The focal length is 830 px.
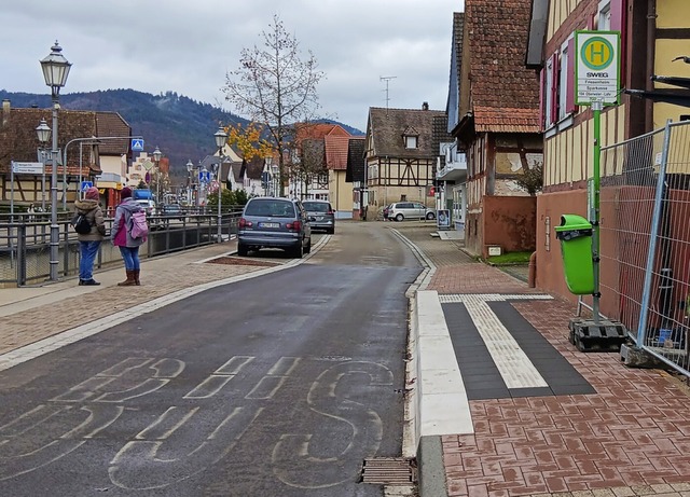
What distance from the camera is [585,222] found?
26.4ft

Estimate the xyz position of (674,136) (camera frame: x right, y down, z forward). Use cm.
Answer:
(282, -96, 715)

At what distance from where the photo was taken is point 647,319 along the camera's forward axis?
23.2 ft

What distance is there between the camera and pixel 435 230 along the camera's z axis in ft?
149

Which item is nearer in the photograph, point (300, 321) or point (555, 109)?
point (300, 321)

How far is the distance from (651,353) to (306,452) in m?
3.14

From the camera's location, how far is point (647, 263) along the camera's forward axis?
7.01 m

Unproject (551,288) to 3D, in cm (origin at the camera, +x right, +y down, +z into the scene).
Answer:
(342, 66, 1381)

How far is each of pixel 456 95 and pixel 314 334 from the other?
2524 centimetres

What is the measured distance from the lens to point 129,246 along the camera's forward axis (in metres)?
14.3

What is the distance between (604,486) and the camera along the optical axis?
431 cm

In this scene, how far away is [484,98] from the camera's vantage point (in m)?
24.9

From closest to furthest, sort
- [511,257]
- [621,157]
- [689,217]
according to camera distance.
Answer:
[689,217], [621,157], [511,257]

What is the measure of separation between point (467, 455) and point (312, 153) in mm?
52269

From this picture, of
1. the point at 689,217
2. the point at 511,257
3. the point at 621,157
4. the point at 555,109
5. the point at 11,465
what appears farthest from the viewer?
the point at 511,257

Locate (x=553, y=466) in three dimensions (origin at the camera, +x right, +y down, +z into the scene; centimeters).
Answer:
(116, 122, 466)

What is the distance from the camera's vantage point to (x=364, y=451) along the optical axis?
5.56 metres

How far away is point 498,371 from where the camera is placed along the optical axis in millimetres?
7207

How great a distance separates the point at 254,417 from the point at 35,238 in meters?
11.6

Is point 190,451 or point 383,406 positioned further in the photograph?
point 383,406

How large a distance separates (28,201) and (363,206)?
30.7 metres

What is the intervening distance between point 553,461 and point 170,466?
2.30 metres

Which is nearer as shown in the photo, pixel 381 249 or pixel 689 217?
pixel 689 217
